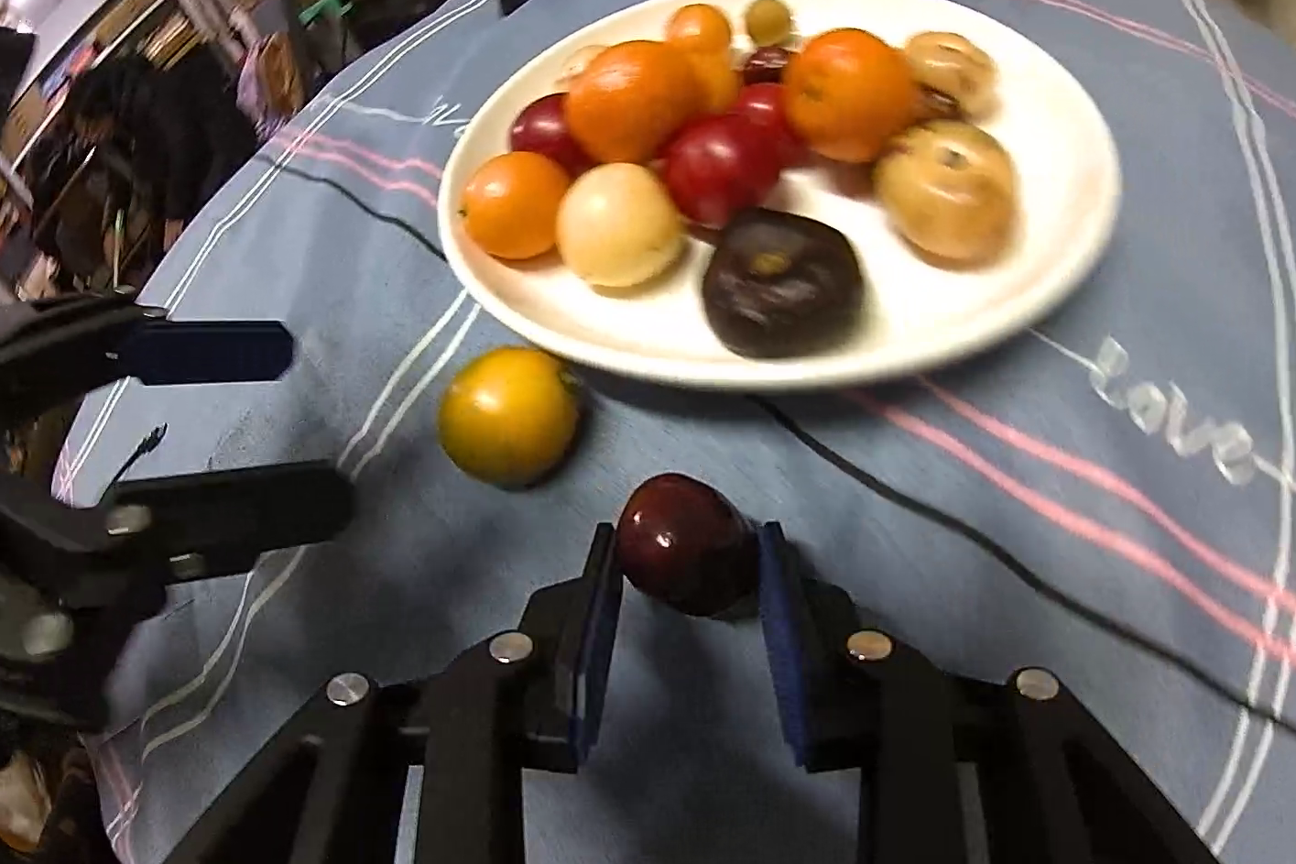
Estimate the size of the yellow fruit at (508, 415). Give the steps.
True size ~ 3.9 cm
Opposite edges: (486, 482), (531, 348)
Apparent size = sqrt((531 - 486)**2 + (482 - 348)**2) = 141 px
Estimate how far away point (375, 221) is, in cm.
24.6
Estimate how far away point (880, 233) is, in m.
0.171
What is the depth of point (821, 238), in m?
0.142
